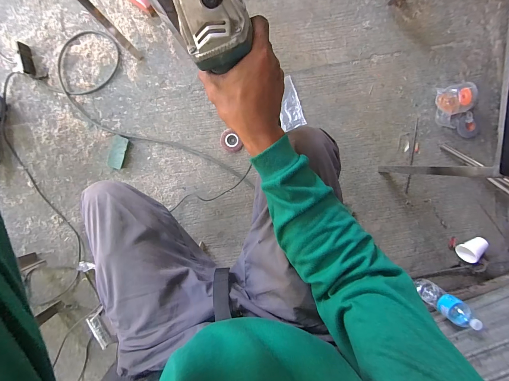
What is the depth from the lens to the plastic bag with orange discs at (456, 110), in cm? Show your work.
Edges: (463, 82), (463, 138)
True size parallel to the image plane ≈ 21.2 cm
Apparent size = 138 − 82 = 56 px
Focal length ≈ 240 px
Distance from the camera = focal length × true size ÷ apparent size = 240 × 21.2 ÷ 56 = 90.9 cm
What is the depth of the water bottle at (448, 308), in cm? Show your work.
Edges: (414, 279), (481, 330)
True size parallel to the image plane ≈ 30.7 cm
Apparent size = √((481 − 414)² + (330 − 279)²) = 84 px
Distance from the camera = focal length × true size ÷ apparent size = 240 × 30.7 ÷ 84 = 87.7 cm
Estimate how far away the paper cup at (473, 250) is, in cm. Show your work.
Edges: (457, 256), (488, 243)
True size parallel to the image plane ≈ 13.5 cm
Apparent size = √((488 − 457)² + (256 − 243)²) = 34 px
Distance from the camera = focal length × true size ÷ apparent size = 240 × 13.5 ÷ 34 = 95.3 cm
